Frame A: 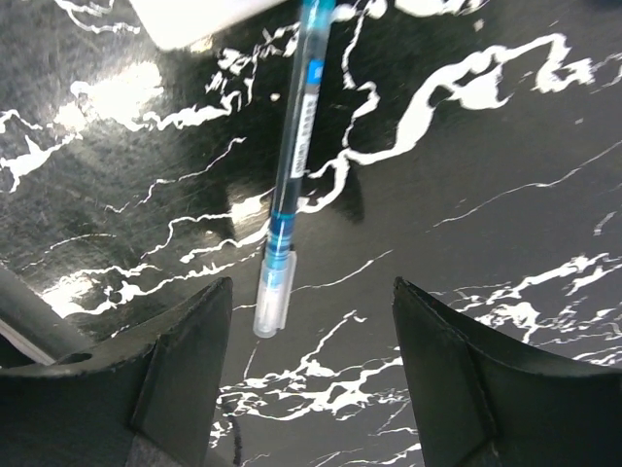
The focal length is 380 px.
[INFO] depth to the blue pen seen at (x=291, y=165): 5.6 inches
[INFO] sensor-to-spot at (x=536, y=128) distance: 6.1 inches
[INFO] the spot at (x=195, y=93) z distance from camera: 5.1 inches
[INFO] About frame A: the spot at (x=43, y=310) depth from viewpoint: 6.6 inches
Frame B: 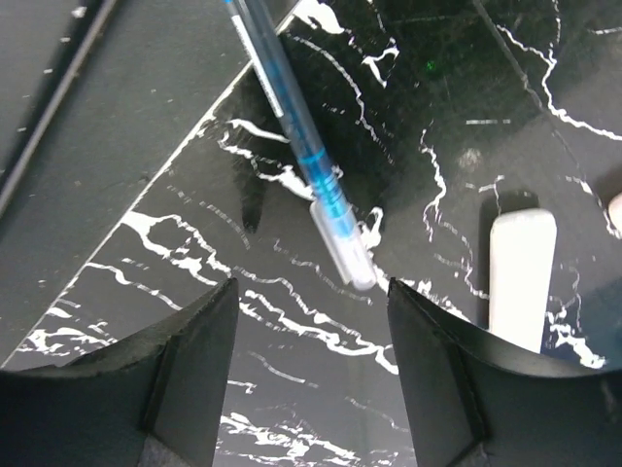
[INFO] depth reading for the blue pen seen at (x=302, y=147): 5.0 inches
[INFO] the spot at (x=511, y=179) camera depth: 5.5 inches
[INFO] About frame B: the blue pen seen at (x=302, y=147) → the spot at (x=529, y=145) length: 3.1 inches
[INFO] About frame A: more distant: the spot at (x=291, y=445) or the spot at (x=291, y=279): the spot at (x=291, y=445)
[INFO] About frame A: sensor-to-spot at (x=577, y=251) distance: 7.8 inches
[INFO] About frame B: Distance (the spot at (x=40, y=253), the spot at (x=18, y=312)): 2.1 inches
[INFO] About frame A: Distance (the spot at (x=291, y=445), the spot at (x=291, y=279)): 5.8 inches
